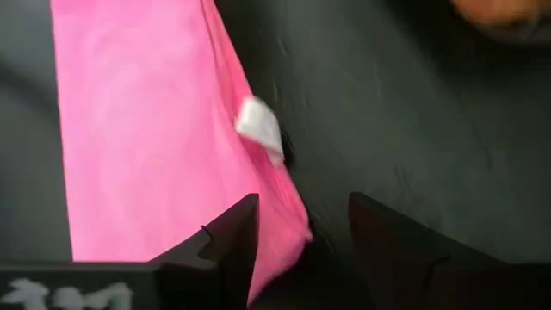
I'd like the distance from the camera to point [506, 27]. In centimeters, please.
12.1
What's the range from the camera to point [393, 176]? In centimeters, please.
12.6
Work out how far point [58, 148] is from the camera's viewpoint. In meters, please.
0.219
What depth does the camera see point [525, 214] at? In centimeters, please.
10.6
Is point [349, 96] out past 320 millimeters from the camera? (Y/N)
N.
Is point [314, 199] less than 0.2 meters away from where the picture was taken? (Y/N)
Y.
